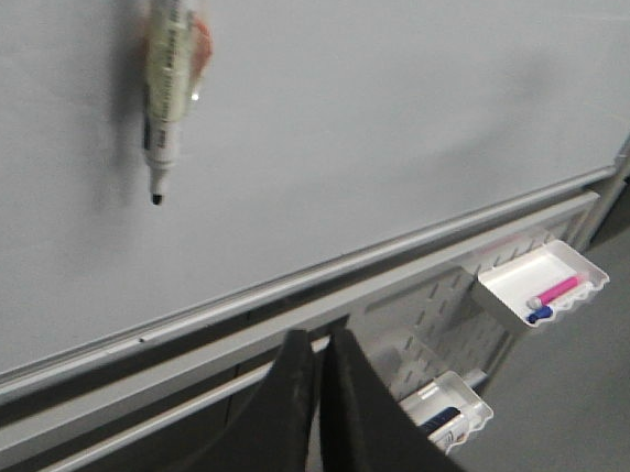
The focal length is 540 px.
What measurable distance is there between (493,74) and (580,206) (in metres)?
0.390

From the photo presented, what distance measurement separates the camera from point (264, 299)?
0.367m

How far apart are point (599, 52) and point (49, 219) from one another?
447 mm

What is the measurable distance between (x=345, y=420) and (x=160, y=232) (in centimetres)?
21.6

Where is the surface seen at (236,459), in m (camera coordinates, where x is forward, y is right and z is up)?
(0.069, -0.010, -0.028)

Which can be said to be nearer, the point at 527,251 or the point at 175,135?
the point at 175,135

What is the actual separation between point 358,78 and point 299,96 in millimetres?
41

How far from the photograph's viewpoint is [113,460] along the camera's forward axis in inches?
15.45

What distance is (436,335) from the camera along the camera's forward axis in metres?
0.674

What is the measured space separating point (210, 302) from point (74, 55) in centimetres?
17.7

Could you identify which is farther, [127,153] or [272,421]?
[127,153]

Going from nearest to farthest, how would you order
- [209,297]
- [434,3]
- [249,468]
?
[249,468]
[434,3]
[209,297]

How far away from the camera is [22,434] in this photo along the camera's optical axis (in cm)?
30.7

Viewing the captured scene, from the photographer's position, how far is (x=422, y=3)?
0.960ft

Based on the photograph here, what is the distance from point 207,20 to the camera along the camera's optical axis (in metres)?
0.223

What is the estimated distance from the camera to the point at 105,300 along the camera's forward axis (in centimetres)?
28.2

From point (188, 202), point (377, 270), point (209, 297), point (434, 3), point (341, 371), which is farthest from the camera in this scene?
point (377, 270)

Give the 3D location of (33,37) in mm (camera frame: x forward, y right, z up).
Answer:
(186, -96, 68)

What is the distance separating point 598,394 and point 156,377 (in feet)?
5.049

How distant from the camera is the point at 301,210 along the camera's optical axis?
33.8 cm

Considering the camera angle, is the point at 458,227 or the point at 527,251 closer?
the point at 458,227

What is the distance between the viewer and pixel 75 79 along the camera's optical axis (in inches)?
8.04

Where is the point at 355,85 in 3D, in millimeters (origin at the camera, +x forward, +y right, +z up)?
(299, 22, 84)
